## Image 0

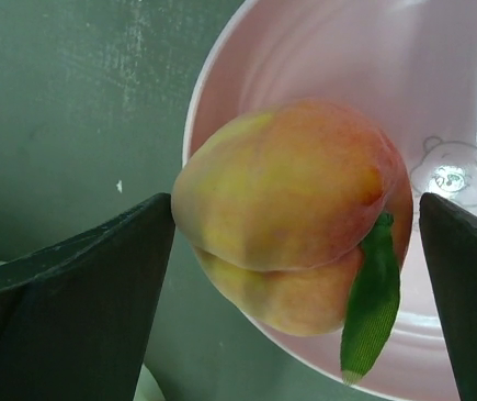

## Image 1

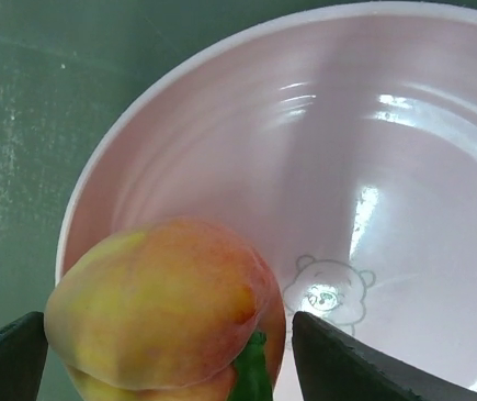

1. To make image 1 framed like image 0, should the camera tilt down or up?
down
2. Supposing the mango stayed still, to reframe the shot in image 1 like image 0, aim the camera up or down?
down
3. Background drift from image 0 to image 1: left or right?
left
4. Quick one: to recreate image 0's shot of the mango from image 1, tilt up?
no
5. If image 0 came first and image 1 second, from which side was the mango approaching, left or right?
right
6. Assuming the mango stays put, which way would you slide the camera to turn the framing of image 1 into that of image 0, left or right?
left
